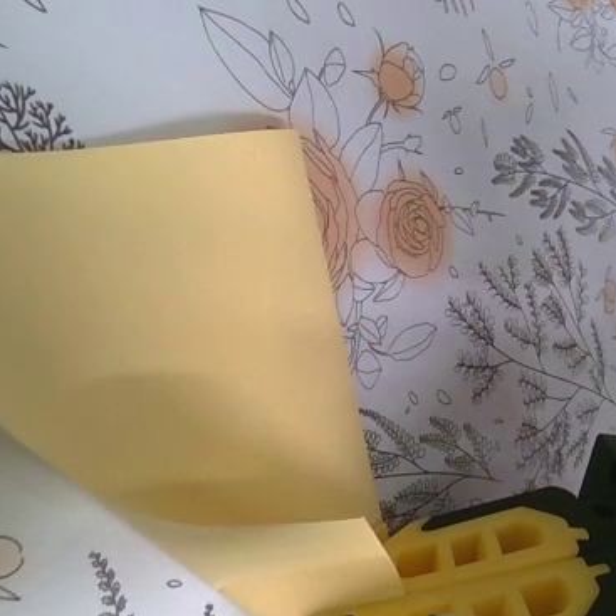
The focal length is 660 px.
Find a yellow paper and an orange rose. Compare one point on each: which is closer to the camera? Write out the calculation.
Yellow paper: pixel (126, 301), depth ≈ 11.9 cm
Orange rose: pixel (328, 177), depth ≈ 15.7 cm
Compare the depths: 11.9 < 15.7
Answer: yellow paper
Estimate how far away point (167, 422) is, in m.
0.126
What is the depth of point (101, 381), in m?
0.117
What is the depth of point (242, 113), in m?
0.139
